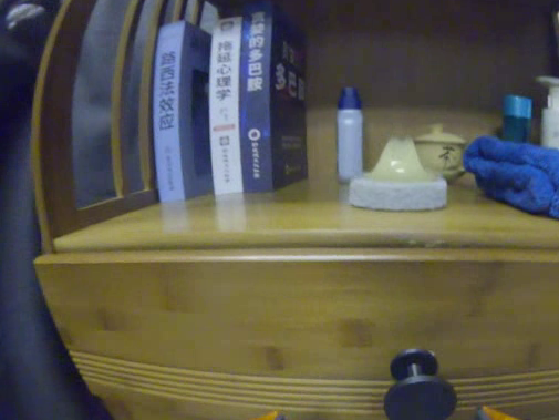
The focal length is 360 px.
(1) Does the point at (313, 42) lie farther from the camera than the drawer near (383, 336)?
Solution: Yes
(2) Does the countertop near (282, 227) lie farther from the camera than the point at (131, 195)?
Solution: No
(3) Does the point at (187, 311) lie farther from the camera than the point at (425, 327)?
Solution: Yes
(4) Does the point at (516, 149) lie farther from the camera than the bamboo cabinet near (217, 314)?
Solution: Yes
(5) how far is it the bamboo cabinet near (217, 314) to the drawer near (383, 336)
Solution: I get 9.5 cm.
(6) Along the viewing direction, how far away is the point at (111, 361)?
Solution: Its depth is about 22.7 cm.
